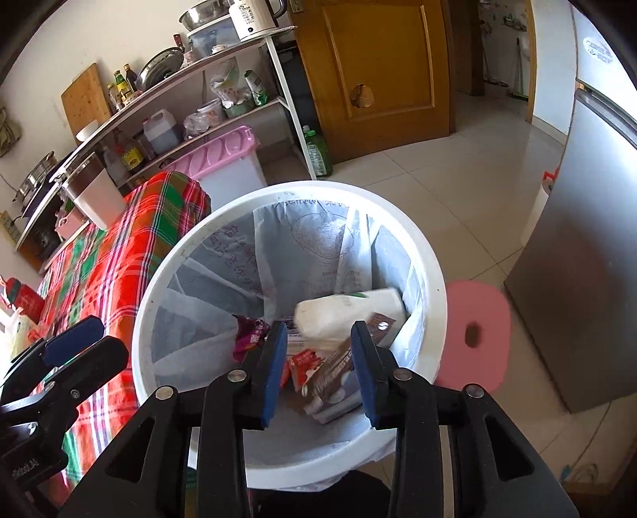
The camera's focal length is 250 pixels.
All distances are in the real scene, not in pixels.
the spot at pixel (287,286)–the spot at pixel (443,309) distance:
0.204 m.
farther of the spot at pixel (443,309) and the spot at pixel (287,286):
The spot at pixel (287,286).
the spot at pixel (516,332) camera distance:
0.508 m.
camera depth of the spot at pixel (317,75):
0.807 m.
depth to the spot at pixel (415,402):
0.061 m.
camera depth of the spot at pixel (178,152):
1.010 m.
